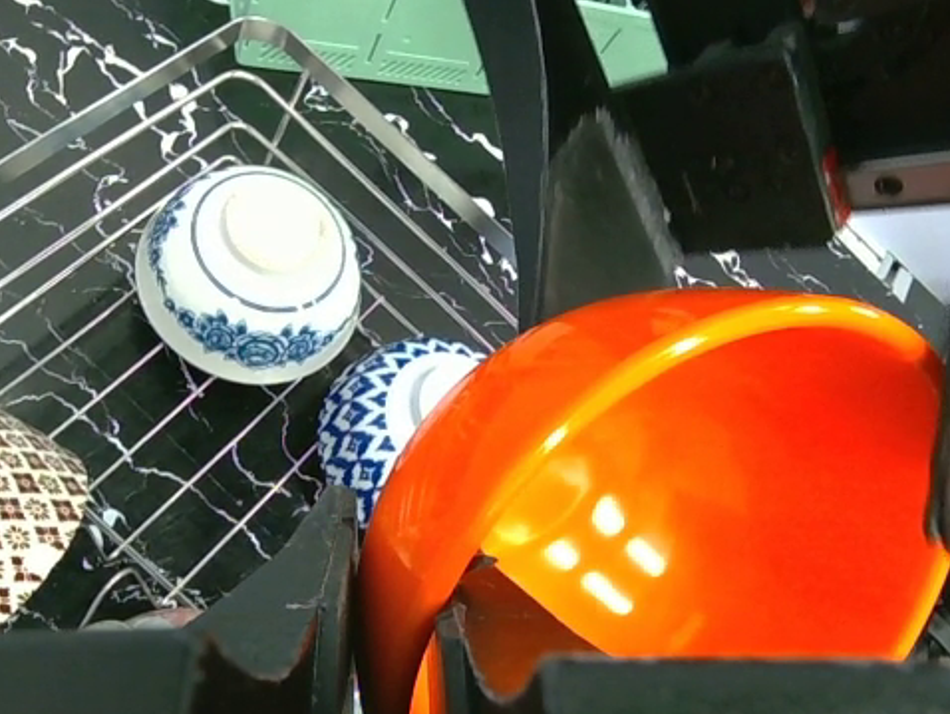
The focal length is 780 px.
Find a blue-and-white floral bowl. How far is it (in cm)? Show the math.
Location: (249, 275)
Opposite edges: (136, 275), (358, 275)
Size in pixels = 358 - 136 = 222 px
Physical size ≈ 10.9 cm
Depth = focal length * physical size / size in pixels = 780 * 10.9 / 222 = 38.3 cm
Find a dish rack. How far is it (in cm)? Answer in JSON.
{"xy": [0, 291], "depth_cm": 39.0}
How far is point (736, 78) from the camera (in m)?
0.163
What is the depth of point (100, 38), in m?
0.459
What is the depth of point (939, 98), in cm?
15.4
